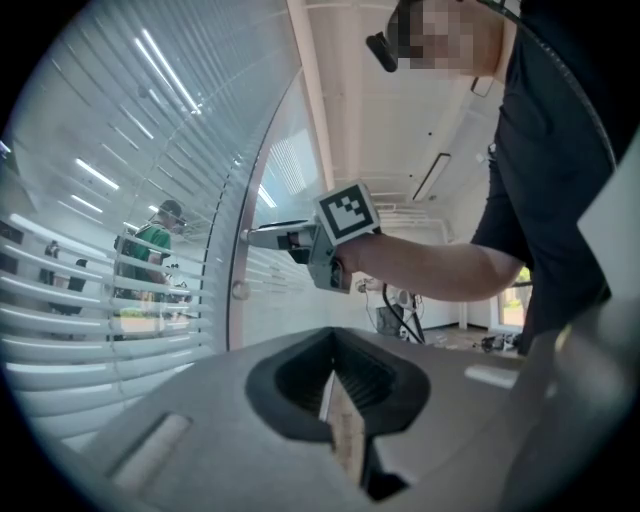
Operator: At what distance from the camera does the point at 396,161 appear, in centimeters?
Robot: Roughly 241.4 cm.
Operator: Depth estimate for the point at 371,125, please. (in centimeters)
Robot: Roughly 181.3 cm.
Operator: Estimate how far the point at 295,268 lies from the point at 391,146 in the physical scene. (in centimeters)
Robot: Roughly 274.7 cm.
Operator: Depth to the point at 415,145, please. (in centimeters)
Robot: Roughly 201.6 cm.
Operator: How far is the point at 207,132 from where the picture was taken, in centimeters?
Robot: Roughly 16.0 cm.
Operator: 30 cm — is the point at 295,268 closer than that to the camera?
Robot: No.
